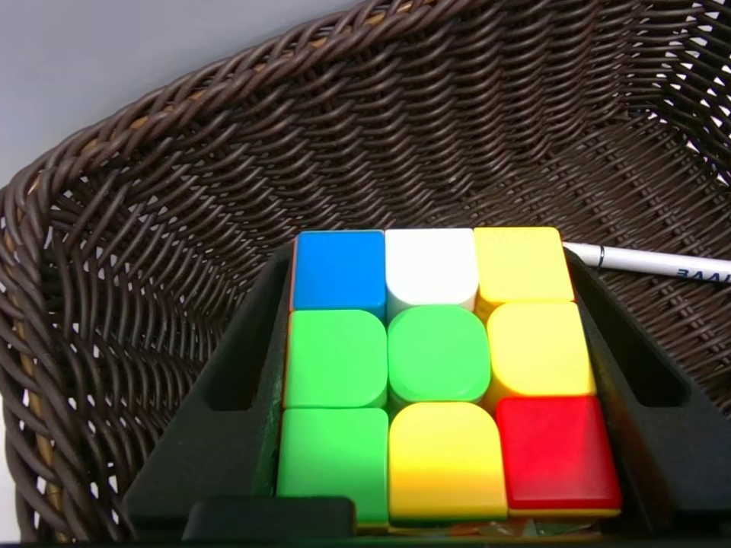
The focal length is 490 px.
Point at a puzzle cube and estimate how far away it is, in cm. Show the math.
Position in the image: (435, 333)
Opposite edges: (388, 358), (488, 351)
Apparent span = sqrt((488 - 388)**2 + (358 - 351)**2) = 100 px
Actual span ~ 1.7 cm
Distance from the camera = focal length * actual span / apparent span = 490 * 1.7 / 100 = 8.3 cm
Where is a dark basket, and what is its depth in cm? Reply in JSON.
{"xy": [649, 124], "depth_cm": 24.0}
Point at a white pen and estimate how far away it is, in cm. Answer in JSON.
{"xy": [686, 267], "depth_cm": 20.6}
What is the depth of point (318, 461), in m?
0.075
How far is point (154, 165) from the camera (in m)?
0.165
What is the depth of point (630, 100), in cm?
23.7
